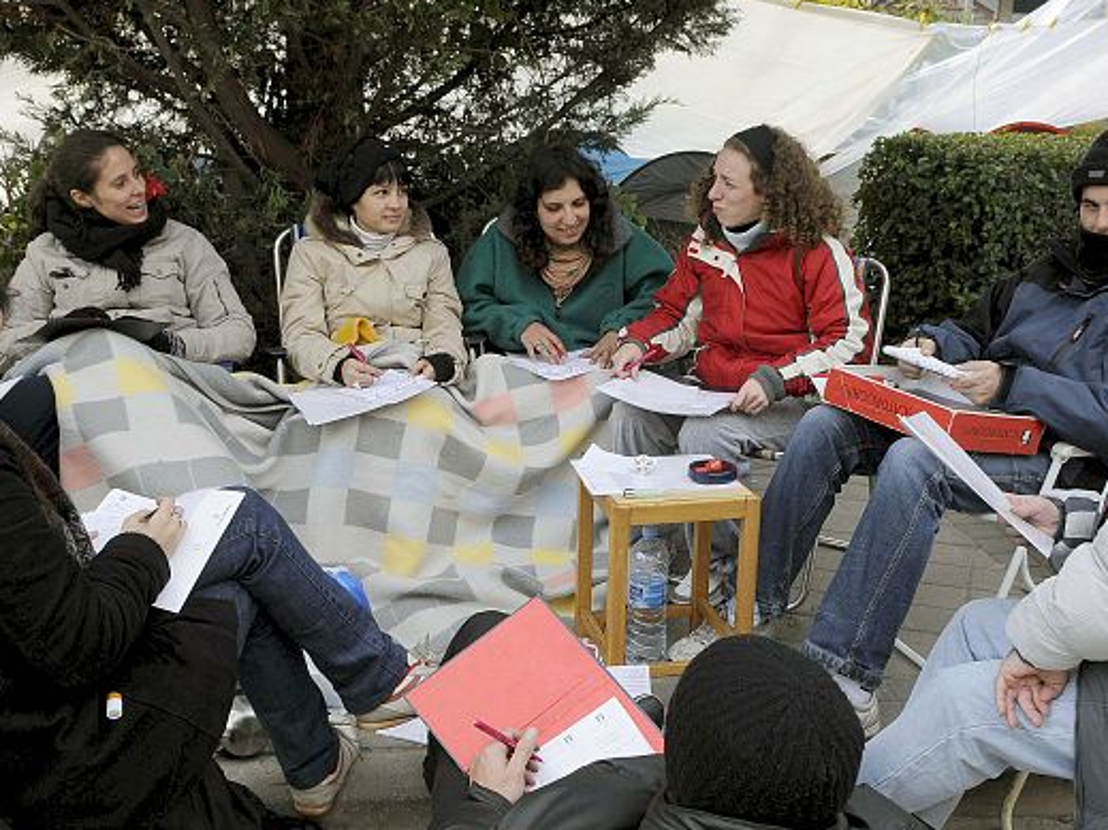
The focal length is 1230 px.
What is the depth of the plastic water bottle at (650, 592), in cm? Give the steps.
Edges: (648, 537), (646, 665)
Real size ≈ 37.5 cm
Apparent size = sqrt((648 - 646)^2 + (665 - 537)^2) = 128 px
Distance = focal length * real size / apparent size = 1230 * 37.5 / 128 = 360.4 cm
